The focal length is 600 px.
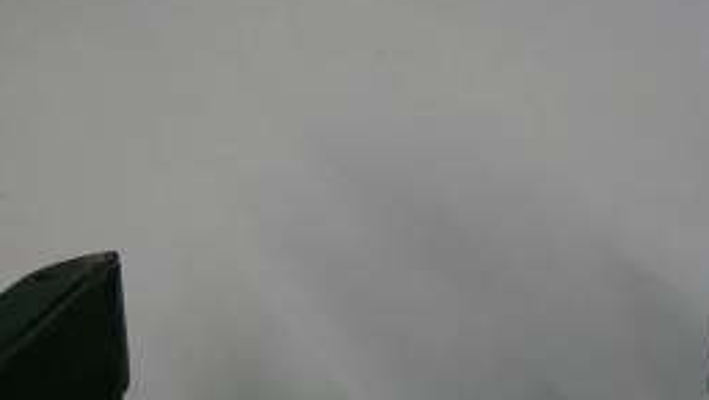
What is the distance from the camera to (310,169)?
0.16 metres

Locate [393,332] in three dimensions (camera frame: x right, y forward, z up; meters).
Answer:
(0.009, 0.131, -0.029)

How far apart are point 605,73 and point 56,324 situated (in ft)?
0.52

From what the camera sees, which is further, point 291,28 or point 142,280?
point 291,28

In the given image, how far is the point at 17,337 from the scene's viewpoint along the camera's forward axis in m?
0.06

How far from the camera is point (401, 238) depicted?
0.478 feet

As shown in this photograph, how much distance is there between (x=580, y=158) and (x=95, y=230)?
0.420 feet

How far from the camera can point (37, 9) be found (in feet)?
0.74

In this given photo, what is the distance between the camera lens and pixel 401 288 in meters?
0.14

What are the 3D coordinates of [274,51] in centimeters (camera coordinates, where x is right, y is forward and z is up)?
(-2.6, 19.6, 4.8)

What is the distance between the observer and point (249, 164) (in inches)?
6.55

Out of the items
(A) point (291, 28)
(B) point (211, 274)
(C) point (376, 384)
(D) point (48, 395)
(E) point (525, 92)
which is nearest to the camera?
(D) point (48, 395)

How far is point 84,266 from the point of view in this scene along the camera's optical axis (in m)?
0.08

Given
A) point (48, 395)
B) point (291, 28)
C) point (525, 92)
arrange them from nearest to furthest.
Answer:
1. point (48, 395)
2. point (525, 92)
3. point (291, 28)

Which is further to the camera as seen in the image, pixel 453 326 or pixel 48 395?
pixel 453 326

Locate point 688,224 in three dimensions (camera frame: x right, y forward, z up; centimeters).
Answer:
(7.9, 14.0, -0.6)

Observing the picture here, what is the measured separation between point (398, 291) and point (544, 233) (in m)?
0.04

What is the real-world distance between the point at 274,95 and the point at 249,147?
2.2 cm

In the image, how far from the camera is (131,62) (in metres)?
0.20

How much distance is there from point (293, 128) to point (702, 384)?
4.64 inches

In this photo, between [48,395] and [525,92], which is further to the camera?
[525,92]

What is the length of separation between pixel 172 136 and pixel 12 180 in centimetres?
4.7

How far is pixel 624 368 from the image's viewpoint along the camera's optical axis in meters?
0.12
